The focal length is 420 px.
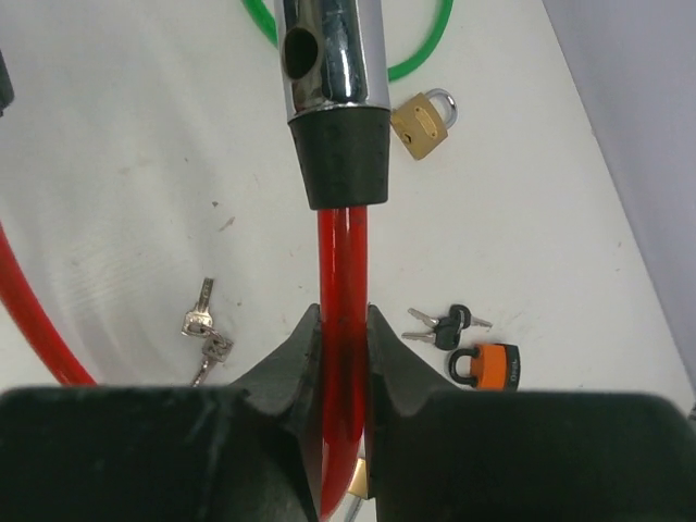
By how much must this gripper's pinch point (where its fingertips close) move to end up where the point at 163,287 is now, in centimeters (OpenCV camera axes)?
(-12.1, -0.2, 12.8)

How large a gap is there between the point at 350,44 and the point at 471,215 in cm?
33.8

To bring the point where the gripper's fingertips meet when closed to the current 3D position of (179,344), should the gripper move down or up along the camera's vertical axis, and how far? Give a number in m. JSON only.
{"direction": "down", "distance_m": 0.035}

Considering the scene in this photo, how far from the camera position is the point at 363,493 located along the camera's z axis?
31.7 centimetres

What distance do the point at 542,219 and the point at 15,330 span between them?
0.469 m

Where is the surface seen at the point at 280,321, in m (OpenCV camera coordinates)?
(-0.051, 0.042, 0.313)

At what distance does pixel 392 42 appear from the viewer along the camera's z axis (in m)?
0.388

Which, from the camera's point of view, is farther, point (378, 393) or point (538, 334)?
point (538, 334)

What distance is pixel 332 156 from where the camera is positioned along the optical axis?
0.330 feet

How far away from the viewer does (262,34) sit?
1.079ft

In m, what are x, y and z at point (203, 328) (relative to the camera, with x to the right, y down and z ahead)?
(-0.099, 0.044, 0.286)

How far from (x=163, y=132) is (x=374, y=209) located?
171mm

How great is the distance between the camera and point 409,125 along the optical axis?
0.370 m

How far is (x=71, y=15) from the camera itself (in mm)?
268

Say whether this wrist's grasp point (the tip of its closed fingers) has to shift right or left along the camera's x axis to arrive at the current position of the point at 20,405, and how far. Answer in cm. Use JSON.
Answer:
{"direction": "left", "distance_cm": 2.5}

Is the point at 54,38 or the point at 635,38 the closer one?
the point at 54,38

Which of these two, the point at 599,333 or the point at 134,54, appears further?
the point at 599,333

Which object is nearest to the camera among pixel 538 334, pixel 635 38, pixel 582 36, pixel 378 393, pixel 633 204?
pixel 378 393

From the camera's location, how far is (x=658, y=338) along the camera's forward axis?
0.551 metres

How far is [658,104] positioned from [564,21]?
0.152 meters

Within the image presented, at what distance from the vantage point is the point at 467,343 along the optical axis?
39.4 cm

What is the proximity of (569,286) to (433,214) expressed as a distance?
202 millimetres

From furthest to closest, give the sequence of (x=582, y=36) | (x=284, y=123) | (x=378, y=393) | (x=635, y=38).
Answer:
1. (x=582, y=36)
2. (x=635, y=38)
3. (x=284, y=123)
4. (x=378, y=393)

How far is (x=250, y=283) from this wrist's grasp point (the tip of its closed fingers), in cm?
17.1

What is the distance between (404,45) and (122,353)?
1.152 ft

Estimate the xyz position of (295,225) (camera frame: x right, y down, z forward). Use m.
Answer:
(-0.042, -0.029, 0.326)

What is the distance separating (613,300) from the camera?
512 millimetres
